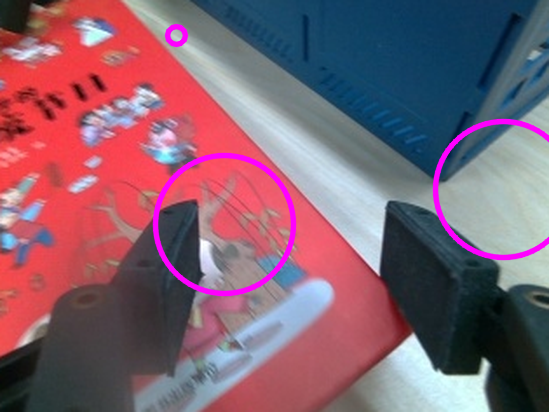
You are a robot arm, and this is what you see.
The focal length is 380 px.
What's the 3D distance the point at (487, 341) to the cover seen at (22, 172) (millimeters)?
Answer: 153 millimetres
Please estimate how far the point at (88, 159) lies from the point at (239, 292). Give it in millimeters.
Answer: 83 millimetres
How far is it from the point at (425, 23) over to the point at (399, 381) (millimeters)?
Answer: 118 millimetres
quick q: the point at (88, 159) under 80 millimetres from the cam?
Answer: no
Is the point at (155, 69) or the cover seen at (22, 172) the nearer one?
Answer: the cover seen at (22, 172)
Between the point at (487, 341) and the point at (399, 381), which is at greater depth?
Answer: the point at (399, 381)
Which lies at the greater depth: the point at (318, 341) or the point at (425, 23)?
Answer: the point at (425, 23)
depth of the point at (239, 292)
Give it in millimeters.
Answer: 92 millimetres
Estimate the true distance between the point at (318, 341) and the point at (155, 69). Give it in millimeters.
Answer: 140 millimetres
